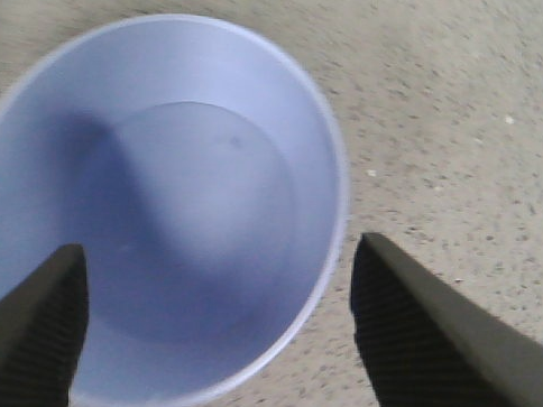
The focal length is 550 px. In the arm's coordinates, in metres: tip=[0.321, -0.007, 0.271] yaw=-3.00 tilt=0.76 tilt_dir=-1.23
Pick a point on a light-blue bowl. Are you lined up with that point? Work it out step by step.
Light-blue bowl: at (166, 142)
Going straight down, the gripper lands at: (271, 307)
Gap right in the picture ≈ -0.052 m
Gap up in the picture ≈ 0.083 m
Picture right, in the arm's axes = (cos(yaw), sin(yaw)) = (cos(-3.00), sin(-3.00)) = (-0.990, -0.141)
Picture up, in the arm's axes = (-sin(yaw), cos(yaw)) = (0.141, -0.990)
Move = gap right · picture right + gap up · picture up = -0.052 · (-0.990, -0.141) + 0.083 · (0.141, -0.990) = (0.063, -0.075) m
New position = tip + move = (0.321, -0.007) + (0.063, -0.075) = (0.384, -0.082) m
Length of the move = √(0.063² + (-0.075)²) = 0.098 m
Lined up (within 0.02 m)? 0.098 ≥ 0.02, so no
